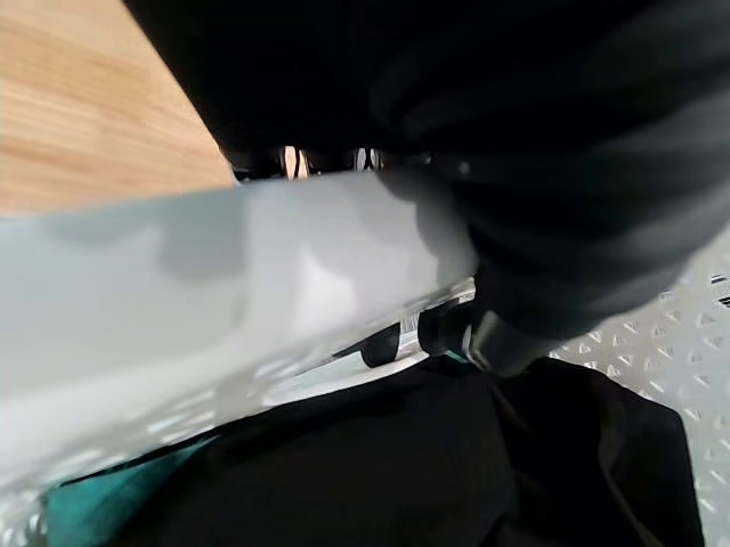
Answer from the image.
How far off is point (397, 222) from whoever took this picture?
3.0 inches
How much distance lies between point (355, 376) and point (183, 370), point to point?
2.6 inches
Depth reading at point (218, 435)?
4.7 inches
